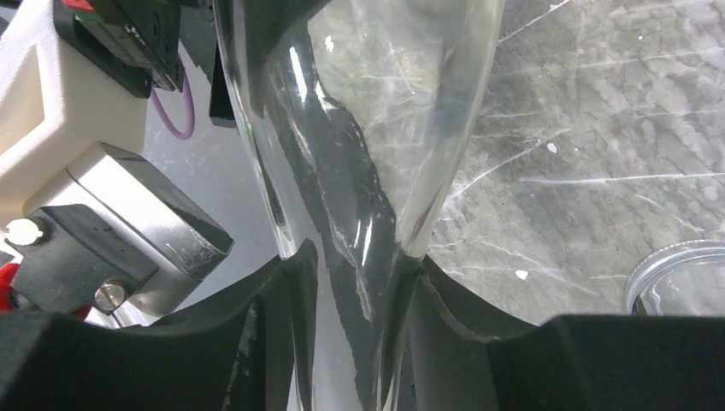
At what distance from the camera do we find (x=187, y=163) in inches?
17.03

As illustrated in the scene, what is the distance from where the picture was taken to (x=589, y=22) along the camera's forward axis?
23.6 centimetres

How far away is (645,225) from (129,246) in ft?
0.998

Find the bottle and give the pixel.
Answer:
(386,103)

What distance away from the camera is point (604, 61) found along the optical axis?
0.239m

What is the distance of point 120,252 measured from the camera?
8.0 centimetres

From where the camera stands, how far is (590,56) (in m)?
0.241

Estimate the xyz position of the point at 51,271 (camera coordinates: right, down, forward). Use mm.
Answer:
(-64, 14, 74)

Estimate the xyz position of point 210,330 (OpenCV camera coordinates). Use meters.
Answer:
(-0.026, 0.021, 0.060)

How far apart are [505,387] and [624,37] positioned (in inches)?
10.72

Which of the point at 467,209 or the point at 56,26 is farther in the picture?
the point at 467,209

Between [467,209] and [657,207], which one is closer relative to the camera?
[657,207]

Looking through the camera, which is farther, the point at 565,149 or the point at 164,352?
the point at 565,149

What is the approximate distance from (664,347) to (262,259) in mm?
429

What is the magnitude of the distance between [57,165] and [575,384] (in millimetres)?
98

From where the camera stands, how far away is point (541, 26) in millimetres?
248

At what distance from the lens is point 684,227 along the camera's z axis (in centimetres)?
24.9

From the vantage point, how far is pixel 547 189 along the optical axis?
0.914ft
